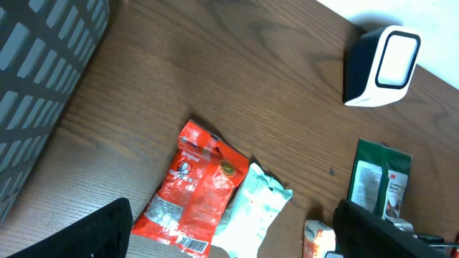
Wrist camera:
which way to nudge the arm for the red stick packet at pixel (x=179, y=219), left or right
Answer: left
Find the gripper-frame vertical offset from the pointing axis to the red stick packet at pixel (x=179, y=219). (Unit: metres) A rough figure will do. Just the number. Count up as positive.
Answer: -0.16
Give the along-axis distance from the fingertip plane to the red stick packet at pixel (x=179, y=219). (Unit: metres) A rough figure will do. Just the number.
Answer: 0.15
